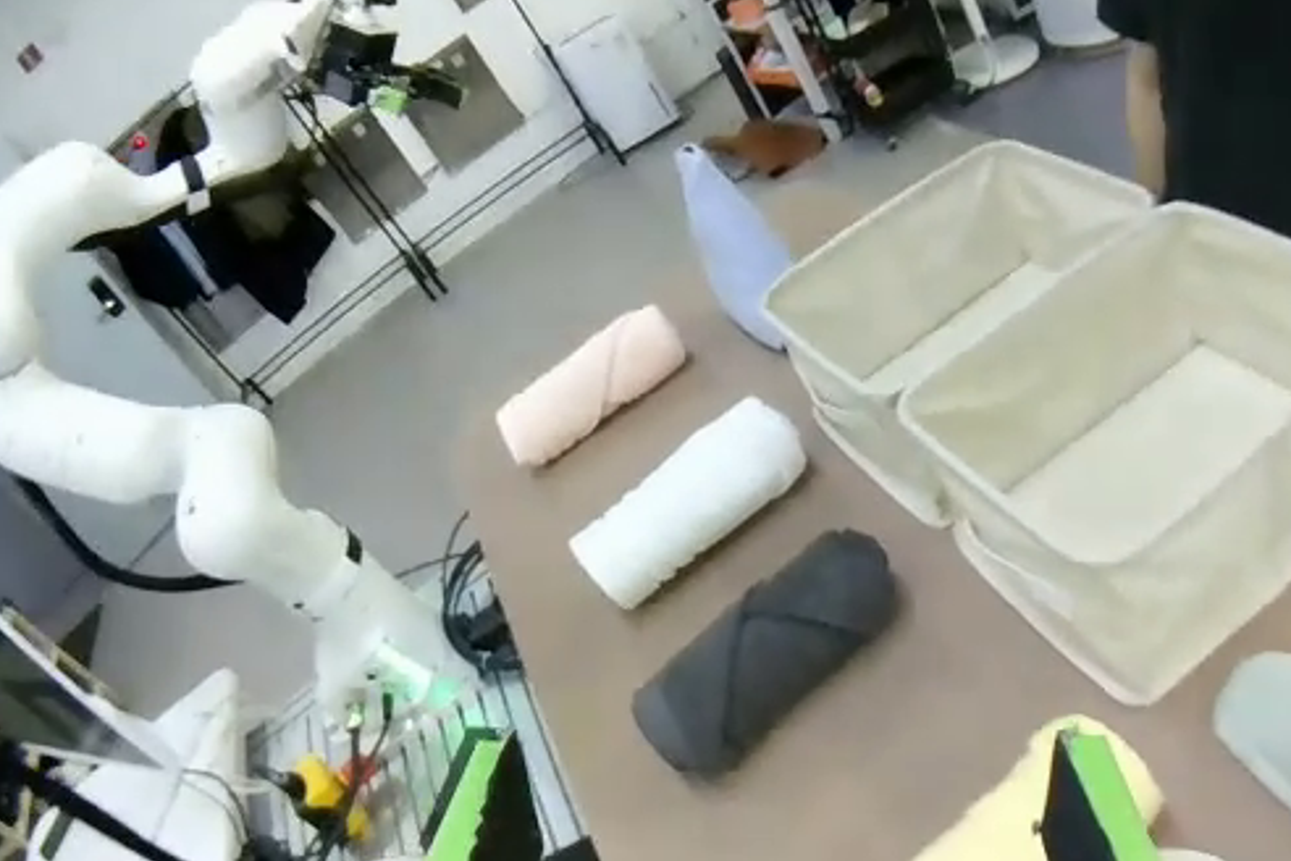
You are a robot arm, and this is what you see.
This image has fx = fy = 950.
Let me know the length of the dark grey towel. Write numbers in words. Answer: Twenty-one centimetres.
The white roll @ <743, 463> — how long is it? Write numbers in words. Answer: Twenty-one centimetres.
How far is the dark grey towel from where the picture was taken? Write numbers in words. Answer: Sixty-four centimetres.
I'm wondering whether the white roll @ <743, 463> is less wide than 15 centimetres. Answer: Yes.
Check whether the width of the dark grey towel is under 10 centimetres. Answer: Yes.
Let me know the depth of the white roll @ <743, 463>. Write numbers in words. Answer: Seventy-nine centimetres.
